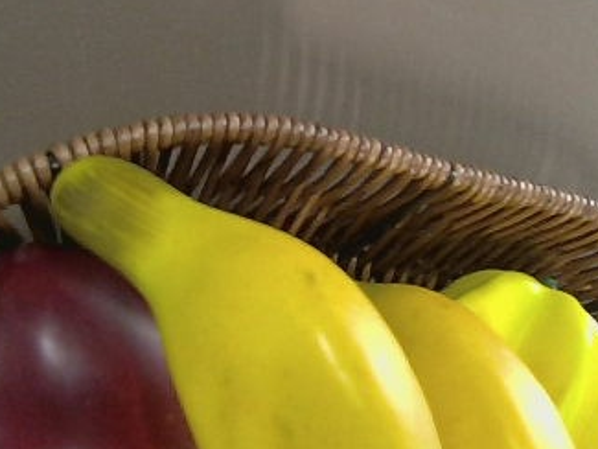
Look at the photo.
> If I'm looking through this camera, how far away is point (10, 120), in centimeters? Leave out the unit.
21.0
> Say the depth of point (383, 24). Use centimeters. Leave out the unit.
25.1
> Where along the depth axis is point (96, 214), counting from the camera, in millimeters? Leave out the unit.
166
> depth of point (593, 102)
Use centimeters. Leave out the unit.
29.6
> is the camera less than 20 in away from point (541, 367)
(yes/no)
Yes
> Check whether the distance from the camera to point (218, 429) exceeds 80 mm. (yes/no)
Yes
